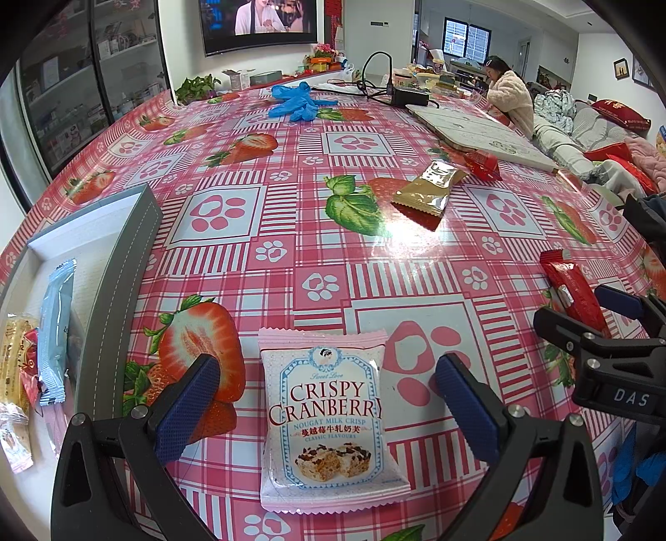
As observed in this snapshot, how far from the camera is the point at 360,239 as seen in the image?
0.16 m

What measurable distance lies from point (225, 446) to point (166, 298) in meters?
0.09

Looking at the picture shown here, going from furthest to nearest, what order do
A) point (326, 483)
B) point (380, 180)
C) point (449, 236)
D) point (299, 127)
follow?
point (299, 127)
point (380, 180)
point (449, 236)
point (326, 483)

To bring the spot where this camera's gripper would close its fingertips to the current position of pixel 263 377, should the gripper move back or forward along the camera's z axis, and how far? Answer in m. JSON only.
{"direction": "back", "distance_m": 0.021}

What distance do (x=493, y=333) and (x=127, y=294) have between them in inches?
8.48

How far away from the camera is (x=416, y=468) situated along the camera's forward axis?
84mm

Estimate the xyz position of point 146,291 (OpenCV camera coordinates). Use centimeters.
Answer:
(-11.8, 0.5, 13.8)

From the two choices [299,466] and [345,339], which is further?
[345,339]

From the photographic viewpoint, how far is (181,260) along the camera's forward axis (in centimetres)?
15.2

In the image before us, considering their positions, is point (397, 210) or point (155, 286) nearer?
point (155, 286)

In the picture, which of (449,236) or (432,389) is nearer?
(432,389)

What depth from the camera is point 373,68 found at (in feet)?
10.67

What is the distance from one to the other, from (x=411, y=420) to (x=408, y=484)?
3.0 cm

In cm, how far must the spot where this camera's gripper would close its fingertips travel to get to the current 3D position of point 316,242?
6.8

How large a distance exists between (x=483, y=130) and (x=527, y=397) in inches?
16.58

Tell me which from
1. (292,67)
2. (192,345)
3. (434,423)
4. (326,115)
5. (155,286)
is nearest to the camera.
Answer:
(434,423)

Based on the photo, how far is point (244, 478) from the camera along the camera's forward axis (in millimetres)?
81

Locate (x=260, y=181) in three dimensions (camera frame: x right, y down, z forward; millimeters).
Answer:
(-59, -91, 207)

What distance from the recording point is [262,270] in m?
0.15

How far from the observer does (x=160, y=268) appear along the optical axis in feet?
0.49

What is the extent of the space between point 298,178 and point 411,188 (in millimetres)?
95

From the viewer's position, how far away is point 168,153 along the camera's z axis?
27.5cm

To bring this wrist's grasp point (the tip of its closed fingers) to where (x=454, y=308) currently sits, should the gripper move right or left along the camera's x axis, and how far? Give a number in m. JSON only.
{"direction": "right", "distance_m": 0.072}

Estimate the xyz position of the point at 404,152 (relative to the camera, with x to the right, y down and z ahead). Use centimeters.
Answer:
(8.5, -14.4, 24.5)

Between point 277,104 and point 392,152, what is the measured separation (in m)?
0.28

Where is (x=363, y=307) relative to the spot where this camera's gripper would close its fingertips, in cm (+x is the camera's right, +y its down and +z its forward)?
(1.9, -2.3, 0.2)

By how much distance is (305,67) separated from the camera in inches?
89.03
